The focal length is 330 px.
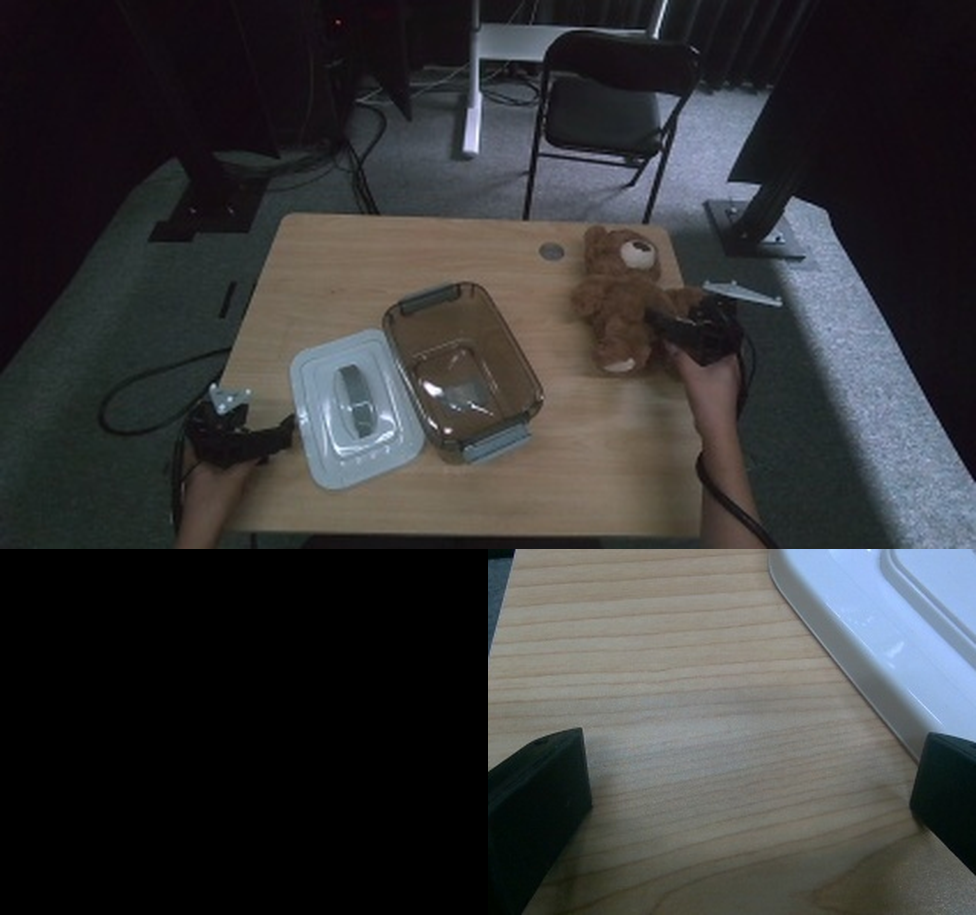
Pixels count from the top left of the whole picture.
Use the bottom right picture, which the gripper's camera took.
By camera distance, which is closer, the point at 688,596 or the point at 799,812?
the point at 799,812

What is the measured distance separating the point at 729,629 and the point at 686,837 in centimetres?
7.6

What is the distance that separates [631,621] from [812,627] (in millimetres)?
68

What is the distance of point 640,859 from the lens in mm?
90

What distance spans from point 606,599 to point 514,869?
0.104m

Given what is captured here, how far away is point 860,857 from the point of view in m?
0.092

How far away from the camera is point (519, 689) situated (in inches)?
4.32

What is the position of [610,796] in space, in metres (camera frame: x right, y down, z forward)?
(-0.036, 0.019, 0.096)

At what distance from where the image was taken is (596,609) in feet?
0.413

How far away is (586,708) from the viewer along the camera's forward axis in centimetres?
10.8

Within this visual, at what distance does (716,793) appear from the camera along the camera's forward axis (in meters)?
0.098

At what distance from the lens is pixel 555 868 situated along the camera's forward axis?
8.7 cm

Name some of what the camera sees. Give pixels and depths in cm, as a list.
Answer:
- wooden table (686,740): 10.5 cm
- white lid (930,648): 11.7 cm

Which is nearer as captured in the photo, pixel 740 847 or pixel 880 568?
pixel 740 847

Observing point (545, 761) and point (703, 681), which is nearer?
point (545, 761)

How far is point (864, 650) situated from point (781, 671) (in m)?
0.027

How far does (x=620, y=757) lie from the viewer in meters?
0.102

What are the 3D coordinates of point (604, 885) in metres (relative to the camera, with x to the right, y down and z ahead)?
(-0.034, 0.041, 0.087)
